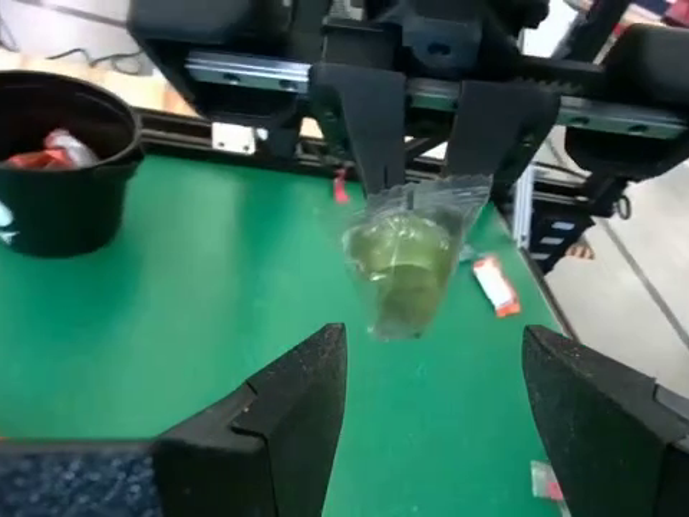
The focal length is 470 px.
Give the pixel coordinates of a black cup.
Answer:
(29, 161)

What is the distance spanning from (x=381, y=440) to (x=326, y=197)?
0.34m

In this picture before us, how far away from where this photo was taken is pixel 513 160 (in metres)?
0.16

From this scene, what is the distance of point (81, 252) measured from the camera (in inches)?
18.33

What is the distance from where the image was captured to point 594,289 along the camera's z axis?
2132 millimetres

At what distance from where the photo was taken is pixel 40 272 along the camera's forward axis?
44.5cm

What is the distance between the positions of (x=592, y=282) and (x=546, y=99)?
2347 mm

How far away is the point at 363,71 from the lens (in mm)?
134

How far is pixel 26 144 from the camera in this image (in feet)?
1.55

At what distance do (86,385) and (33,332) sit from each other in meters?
0.07

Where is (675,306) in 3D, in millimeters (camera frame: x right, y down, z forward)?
(1697, 247, 2202)

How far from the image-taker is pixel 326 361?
0.276 feet

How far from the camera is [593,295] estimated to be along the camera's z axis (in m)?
2.09

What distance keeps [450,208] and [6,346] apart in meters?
0.40

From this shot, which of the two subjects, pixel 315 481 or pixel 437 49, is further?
pixel 437 49

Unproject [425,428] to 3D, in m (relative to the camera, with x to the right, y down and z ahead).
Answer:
(0.078, 0.163, 0.437)

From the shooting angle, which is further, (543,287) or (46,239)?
(543,287)

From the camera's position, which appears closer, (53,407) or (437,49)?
(437,49)
